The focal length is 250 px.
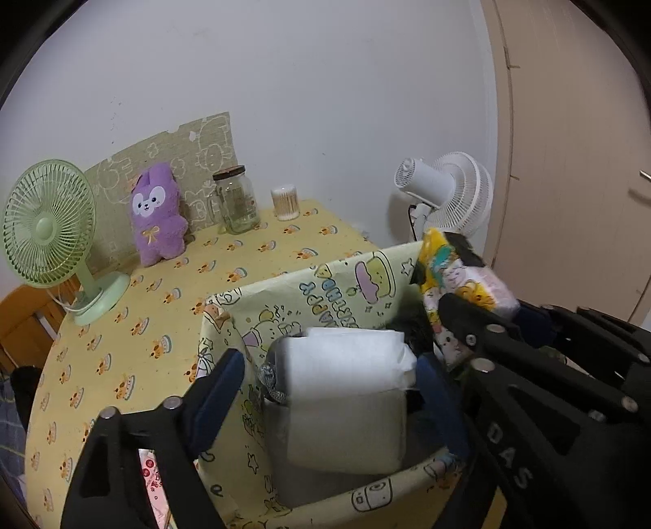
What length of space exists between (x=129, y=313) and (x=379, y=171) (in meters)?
0.75

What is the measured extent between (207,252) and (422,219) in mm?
574

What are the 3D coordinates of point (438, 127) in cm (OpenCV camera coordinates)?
(38.6, -55.6, 69.5)

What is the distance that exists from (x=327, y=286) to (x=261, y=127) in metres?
0.54

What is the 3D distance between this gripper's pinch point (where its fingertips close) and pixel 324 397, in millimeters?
31

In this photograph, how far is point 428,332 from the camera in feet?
0.62

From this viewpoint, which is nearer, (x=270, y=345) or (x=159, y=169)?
(x=270, y=345)

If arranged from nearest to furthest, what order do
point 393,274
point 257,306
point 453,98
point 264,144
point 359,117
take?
1. point 257,306
2. point 393,274
3. point 264,144
4. point 359,117
5. point 453,98

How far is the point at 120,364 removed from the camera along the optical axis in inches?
9.66

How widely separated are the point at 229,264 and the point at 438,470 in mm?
423

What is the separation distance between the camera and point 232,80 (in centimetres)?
41.7

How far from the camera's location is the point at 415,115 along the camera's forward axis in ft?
2.12

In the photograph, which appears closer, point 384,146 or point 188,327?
point 188,327

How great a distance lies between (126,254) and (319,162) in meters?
0.59

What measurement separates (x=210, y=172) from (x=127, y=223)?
25.9cm

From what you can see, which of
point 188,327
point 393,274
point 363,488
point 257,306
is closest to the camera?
point 363,488

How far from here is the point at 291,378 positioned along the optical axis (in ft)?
0.48

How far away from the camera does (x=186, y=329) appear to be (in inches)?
11.57

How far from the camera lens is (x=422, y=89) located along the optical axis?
1.957 feet

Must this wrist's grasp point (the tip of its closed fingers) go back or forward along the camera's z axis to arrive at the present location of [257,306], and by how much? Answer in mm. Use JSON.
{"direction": "forward", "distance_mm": 51}

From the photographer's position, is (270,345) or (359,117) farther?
(359,117)

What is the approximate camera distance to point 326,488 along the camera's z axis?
0.450 feet

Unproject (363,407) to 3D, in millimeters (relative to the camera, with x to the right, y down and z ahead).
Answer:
(20, 70, 130)

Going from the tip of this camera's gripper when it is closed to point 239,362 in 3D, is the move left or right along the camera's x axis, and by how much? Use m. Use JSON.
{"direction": "left", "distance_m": 0.039}

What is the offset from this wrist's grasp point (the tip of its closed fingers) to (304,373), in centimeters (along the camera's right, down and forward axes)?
(-1.4, 1.8, 1.3)

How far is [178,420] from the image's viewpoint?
0.197 feet

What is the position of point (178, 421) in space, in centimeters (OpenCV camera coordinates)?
(-4.7, 4.3, 6.0)
